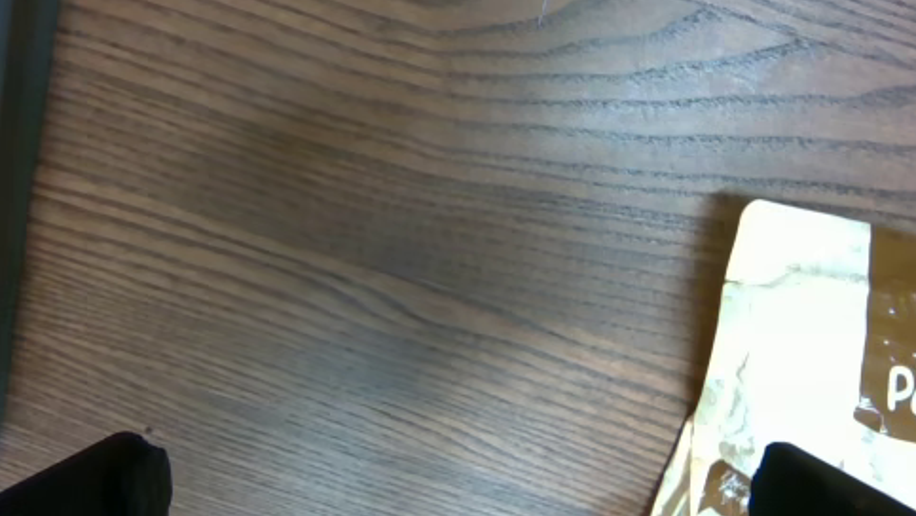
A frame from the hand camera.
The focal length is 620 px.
What lateral offset do the fingertips have to make up to be aligned with the Pantree pouch at column 882, row 365, in m?
Answer:
right by 0.136
From the fingertips, how far forward (along the gripper axis) is the Pantree pouch at column 882, row 365, in m? Just the number.
Answer:
0.087
